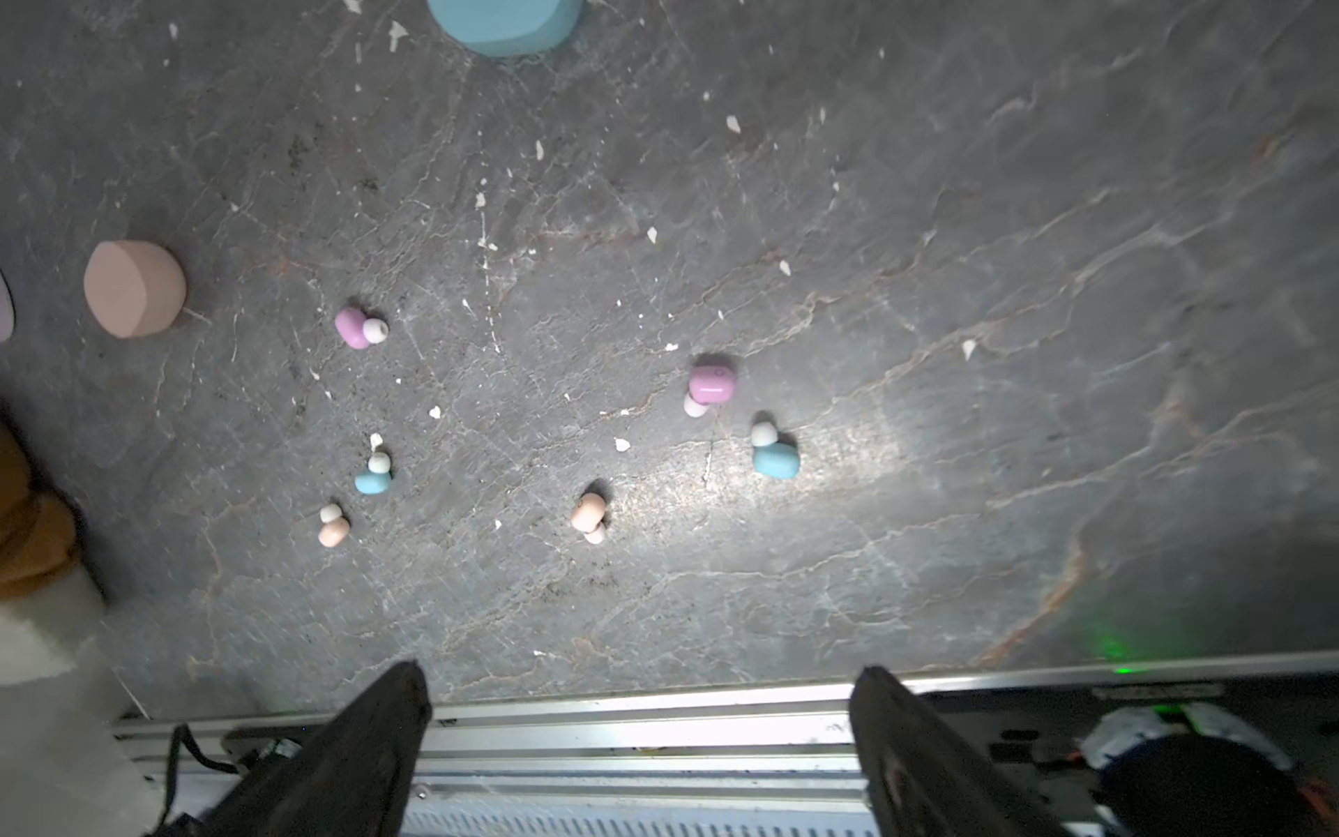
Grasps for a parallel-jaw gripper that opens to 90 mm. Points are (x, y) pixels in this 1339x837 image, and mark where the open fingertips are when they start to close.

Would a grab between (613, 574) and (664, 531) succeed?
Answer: No

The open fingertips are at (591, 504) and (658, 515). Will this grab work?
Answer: No

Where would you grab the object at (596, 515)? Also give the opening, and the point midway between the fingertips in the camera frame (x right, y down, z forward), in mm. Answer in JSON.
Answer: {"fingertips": [[560, 509], [625, 520]], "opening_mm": 38, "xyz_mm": [-27, 49, 261]}

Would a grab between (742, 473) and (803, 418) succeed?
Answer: Yes

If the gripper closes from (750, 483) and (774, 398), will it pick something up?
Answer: Yes

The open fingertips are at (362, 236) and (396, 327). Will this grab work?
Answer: No

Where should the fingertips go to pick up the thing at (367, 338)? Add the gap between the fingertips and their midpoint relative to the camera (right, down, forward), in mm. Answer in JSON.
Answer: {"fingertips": [[355, 285], [381, 363]], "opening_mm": 41, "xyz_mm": [-151, -50, 261]}

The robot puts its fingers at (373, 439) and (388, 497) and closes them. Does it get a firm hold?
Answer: Yes

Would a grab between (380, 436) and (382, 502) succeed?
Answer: Yes

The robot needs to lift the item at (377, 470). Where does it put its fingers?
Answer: [[354, 460], [406, 478]]

